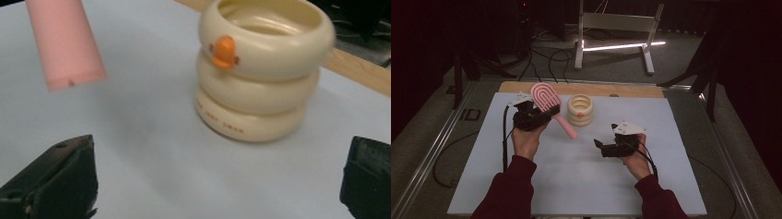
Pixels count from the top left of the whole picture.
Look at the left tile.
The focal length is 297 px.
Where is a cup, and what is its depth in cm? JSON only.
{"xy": [265, 66], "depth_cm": 19.9}
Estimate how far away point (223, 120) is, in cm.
24.5
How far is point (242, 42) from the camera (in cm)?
19.6
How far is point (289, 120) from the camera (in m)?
0.246
